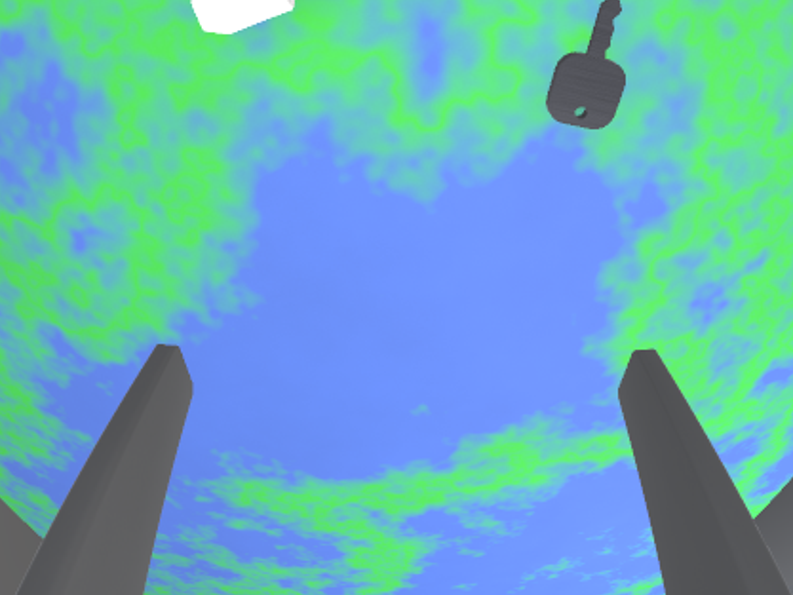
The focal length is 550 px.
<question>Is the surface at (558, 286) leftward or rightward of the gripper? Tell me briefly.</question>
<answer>From what I can see, right.</answer>
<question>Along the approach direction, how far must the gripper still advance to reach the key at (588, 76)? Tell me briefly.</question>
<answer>Something like 7.3cm.</answer>
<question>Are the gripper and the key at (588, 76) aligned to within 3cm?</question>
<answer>no</answer>
